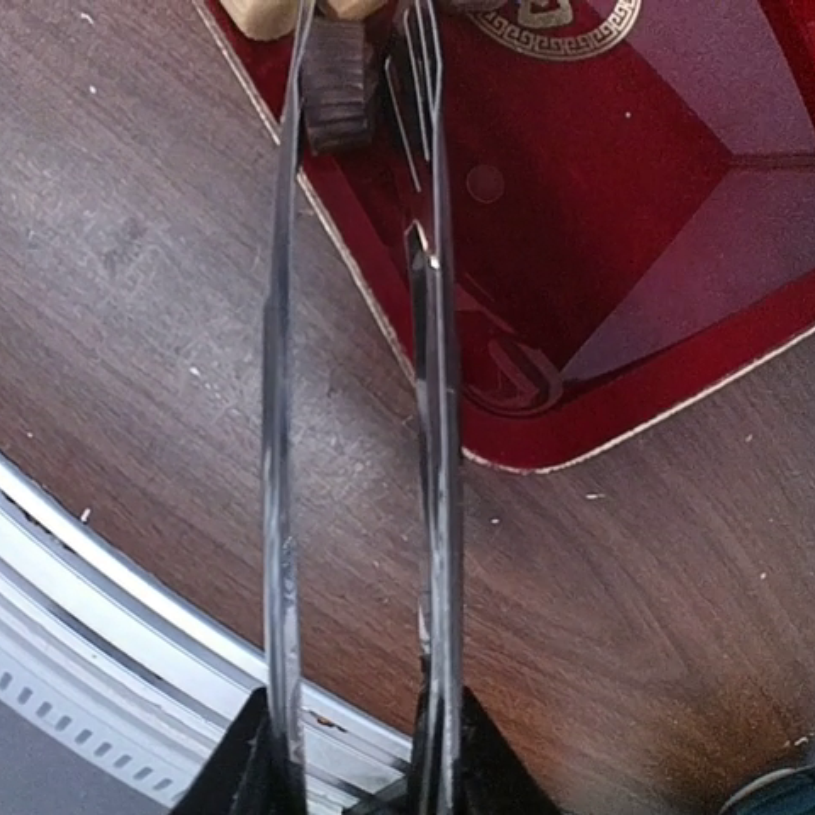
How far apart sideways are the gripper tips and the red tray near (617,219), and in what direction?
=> right: 6.9 centimeters
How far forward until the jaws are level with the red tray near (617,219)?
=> approximately 8.5 centimeters
